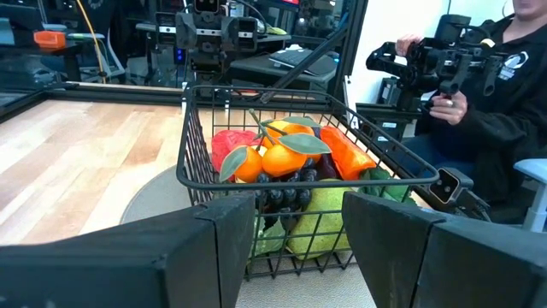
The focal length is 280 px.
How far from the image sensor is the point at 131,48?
130.37 inches

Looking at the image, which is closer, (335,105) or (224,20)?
(224,20)

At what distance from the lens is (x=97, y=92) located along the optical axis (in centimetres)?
71.8

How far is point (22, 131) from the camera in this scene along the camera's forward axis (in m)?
0.504

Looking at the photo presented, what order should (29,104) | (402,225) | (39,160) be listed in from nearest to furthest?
(402,225)
(39,160)
(29,104)

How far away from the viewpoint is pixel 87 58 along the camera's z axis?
9.304ft

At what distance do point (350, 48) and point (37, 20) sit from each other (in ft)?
7.894

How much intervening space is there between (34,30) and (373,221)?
108.45 inches

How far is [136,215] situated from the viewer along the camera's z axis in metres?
0.331

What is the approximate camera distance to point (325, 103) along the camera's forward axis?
856 mm

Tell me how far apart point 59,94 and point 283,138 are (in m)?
0.690

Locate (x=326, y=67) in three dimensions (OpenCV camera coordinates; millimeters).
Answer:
(188, -331, 1017)

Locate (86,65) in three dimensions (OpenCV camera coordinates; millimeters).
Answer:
(-1989, -963, 2880)

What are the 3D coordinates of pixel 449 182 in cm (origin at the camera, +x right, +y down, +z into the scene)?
(25.8, 3.8, 40.7)

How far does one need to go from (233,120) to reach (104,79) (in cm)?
293.1

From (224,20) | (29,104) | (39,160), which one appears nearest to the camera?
(39,160)

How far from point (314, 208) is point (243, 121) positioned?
43.7 cm

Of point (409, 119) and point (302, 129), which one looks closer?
point (302, 129)

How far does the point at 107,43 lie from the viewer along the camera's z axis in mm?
3106

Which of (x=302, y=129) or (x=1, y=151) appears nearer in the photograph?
(x=302, y=129)

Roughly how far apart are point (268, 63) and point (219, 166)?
2.554ft

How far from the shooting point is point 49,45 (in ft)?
5.998

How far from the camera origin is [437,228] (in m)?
0.060
